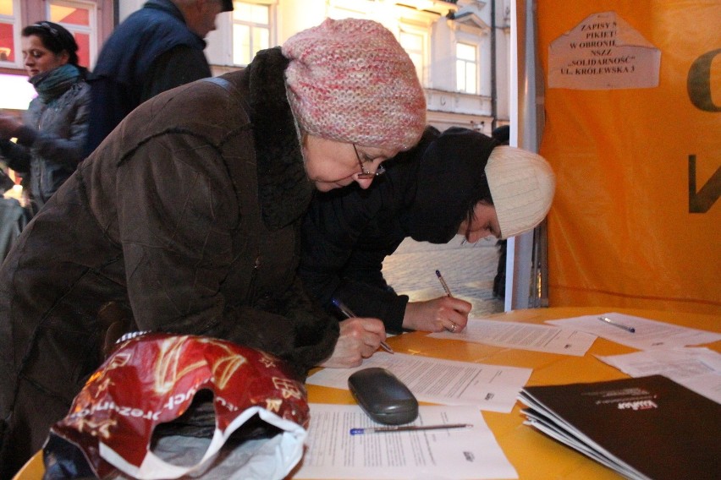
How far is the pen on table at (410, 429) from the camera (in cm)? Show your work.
Opposite edges: (349, 432), (472, 425)
Physical size ~ 19.7 cm
Size in pixels = sqrt((472 - 349)**2 + (432 - 425)**2) = 123 px
Focal length ~ 610 px
Distance = focal length * physical size / size in pixels = 610 * 19.7 / 123 = 97.7 cm
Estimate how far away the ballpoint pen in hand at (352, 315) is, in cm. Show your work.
Opposite edges: (333, 300), (392, 354)
Physical size ~ 22.4 cm
Size in pixels = sqrt((392 - 333)**2 + (354 - 300)**2) = 80 px
Distance = focal length * physical size / size in pixels = 610 * 22.4 / 80 = 170.8 cm
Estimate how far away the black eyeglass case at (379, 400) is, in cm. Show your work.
Opposite edges: (361, 369), (407, 424)
Physical size ~ 12.2 cm
Size in pixels = sqrt((407 - 361)**2 + (424 - 369)**2) = 72 px
Distance = focal length * physical size / size in pixels = 610 * 12.2 / 72 = 103.4 cm
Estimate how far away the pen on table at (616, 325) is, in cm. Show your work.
Opposite edges: (598, 316), (635, 331)
Physical size ~ 11.7 cm
Size in pixels = sqrt((635 - 598)**2 + (331 - 316)**2) = 40 px
Distance = focal length * physical size / size in pixels = 610 * 11.7 / 40 = 178.4 cm
